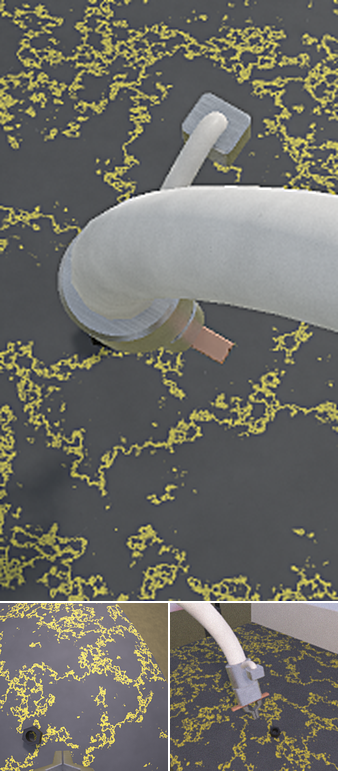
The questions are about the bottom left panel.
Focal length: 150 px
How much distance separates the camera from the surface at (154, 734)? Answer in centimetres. Depth: 26cm.
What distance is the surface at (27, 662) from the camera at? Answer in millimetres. 295mm.
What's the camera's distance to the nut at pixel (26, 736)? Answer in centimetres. The nut at pixel (26, 736) sits about 24cm away.
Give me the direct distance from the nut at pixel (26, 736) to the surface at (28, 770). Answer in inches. Roughly 3in.
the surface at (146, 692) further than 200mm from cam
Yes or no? yes
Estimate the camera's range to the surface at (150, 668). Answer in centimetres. About 30cm from the camera.
